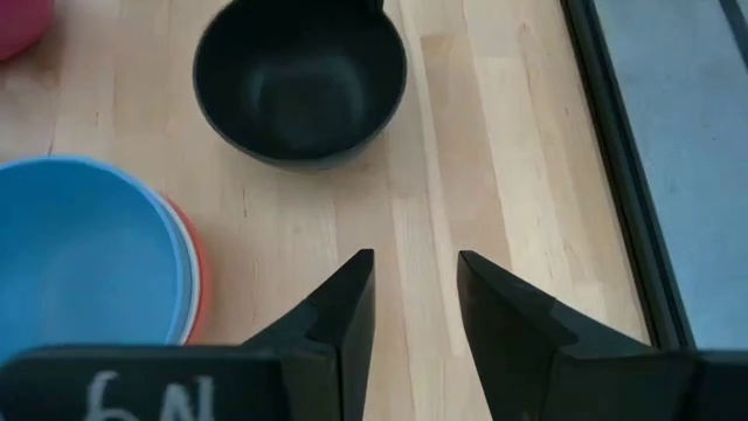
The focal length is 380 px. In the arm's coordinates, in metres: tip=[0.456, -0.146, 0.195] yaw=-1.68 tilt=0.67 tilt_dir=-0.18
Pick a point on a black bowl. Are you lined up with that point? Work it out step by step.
Black bowl: pixel (299, 69)
Going straight down, the gripper lands at: (373, 308)
Gap right in the image ≈ -0.066 m
Gap up in the image ≈ 0.201 m
Image right, in the arm's axes = (cos(yaw), sin(yaw)) = (cos(-1.68), sin(-1.68)) = (-0.109, -0.994)
Image up, in the arm's axes = (-sin(yaw), cos(yaw)) = (0.994, -0.109)
Move = gap right × image right + gap up × image up = -0.066 × (-0.109, -0.994) + 0.201 × (0.994, -0.109) = (0.207, 0.044) m
New position = tip + move = (0.456, -0.146) + (0.207, 0.044) = (0.663, -0.102) m
Distance to move = √(0.207² + 0.044²) = 0.212 m
Lined up (within 0.02 m)? 0.212 ≥ 0.02, so no
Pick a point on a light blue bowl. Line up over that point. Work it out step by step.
Light blue bowl: pixel (97, 282)
Going straight down, the gripper lands at: (373, 308)
Gap right in the image ≈ -0.202 m
Gap up in the image ≈ 0.015 m
Image right, in the arm's axes = (cos(yaw), sin(yaw)) = (cos(-1.68), sin(-1.68)) = (-0.109, -0.994)
Image up, in the arm's axes = (-sin(yaw), cos(yaw)) = (0.994, -0.109)
Move = gap right × image right + gap up × image up = -0.202 × (-0.109, -0.994) + 0.015 × (0.994, -0.109) = (0.037, 0.199) m
New position = tip + move = (0.456, -0.146) + (0.037, 0.199) = (0.493, 0.053) m
Distance to move = √(0.037² + 0.199²) = 0.202 m
Already lined up (within 0.02 m)? 0.202 ≥ 0.02, so no
